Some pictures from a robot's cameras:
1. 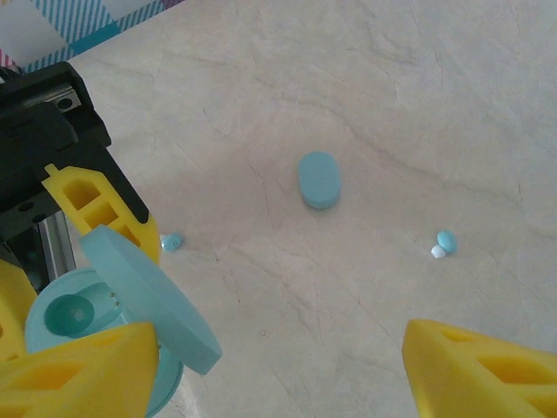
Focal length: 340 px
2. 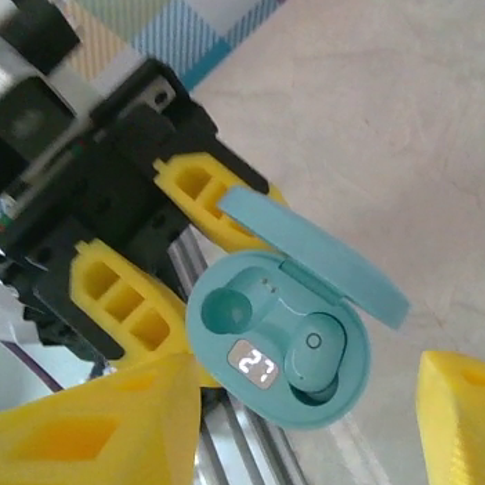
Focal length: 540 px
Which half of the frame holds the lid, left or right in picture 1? left
